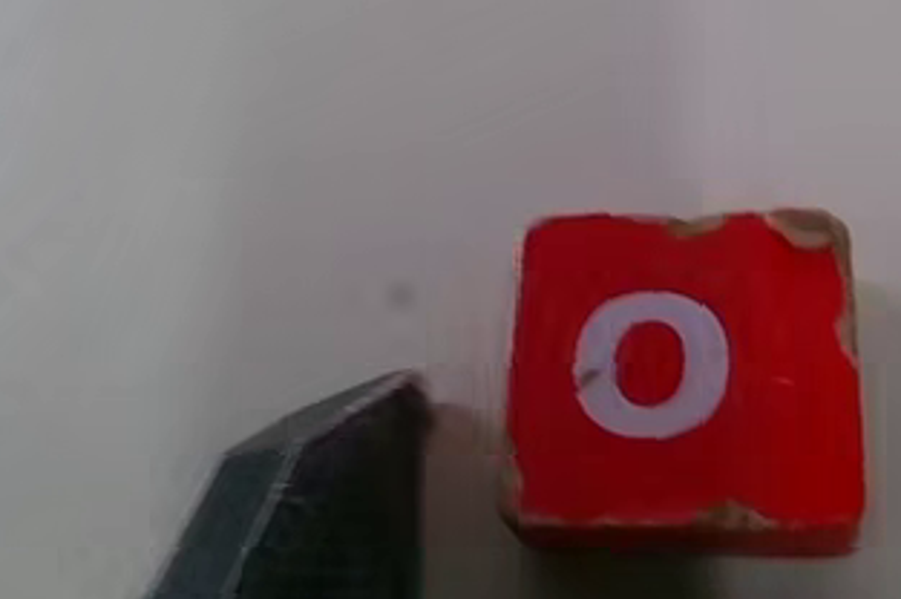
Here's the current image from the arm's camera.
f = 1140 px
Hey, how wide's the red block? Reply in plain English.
The width of the red block is 3.0 centimetres.

